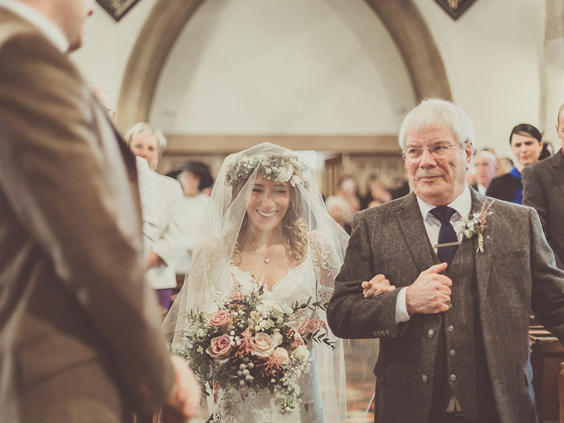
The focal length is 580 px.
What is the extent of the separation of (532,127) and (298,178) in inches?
120

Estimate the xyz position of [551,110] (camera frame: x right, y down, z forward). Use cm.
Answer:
(378, -141, 820)

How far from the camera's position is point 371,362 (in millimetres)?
3288

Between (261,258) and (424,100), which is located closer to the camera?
(424,100)

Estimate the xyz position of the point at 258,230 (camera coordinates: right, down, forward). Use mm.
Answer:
(-139, 113, 3353)

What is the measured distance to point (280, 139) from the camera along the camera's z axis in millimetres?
11604

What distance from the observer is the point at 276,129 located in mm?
11610

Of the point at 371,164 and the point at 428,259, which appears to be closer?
the point at 428,259

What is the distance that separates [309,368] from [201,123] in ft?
29.8

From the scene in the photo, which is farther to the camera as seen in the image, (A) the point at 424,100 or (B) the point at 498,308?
(A) the point at 424,100

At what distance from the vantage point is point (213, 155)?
11.6 metres

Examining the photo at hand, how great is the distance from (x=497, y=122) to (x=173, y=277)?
22.2ft

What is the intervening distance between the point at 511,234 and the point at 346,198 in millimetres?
7073

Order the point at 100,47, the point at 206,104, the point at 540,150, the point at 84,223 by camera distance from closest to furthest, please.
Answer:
the point at 84,223 < the point at 540,150 < the point at 100,47 < the point at 206,104

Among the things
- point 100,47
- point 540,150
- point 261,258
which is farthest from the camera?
point 100,47

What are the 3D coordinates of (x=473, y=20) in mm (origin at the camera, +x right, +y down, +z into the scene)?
(3059, -3056, 9332)

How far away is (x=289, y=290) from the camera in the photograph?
3.09 m

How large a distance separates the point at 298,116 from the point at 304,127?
0.84 feet

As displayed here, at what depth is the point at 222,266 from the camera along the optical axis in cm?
323

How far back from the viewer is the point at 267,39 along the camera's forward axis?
37.4 ft

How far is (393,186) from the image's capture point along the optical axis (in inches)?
426

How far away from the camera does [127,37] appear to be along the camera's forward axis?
379 inches

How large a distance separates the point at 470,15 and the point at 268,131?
427 centimetres
